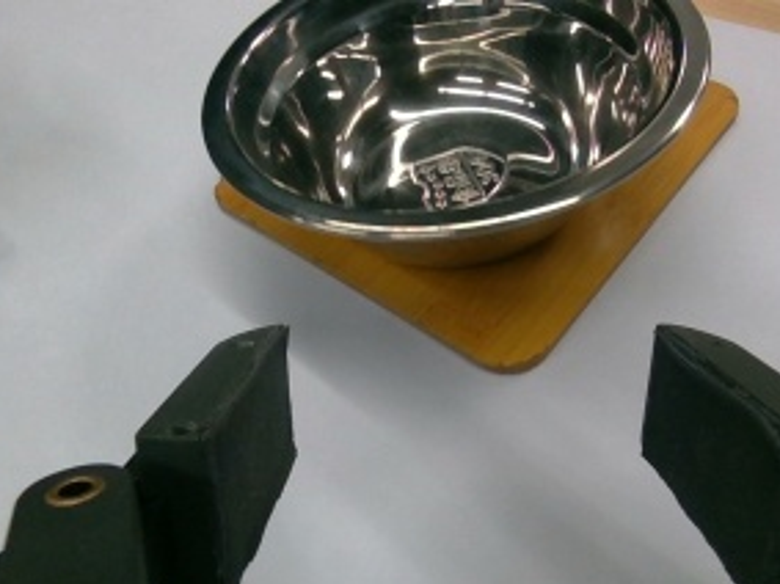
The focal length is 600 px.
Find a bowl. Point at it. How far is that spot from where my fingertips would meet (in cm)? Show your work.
Where the fingertips would meet: at (468, 365), depth ≈ 11.2 cm
Bowl: at (420, 122), depth ≈ 21.4 cm
Ahead = object depth − fingertip depth = 21.4 − 11.2 = 10.2 cm
Right of the fingertips ≈ -0.9 cm
Down from the fingertips ≈ -8.1 cm
Total distance = √(ahead² + right² + down²) = √(10.2² + (-0.9)² + (-8.1)²) = 13.1 cm
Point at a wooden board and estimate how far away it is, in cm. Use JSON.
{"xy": [500, 309], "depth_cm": 17.3}
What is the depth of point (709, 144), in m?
0.198
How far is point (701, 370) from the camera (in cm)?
8.4
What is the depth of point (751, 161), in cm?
19.6
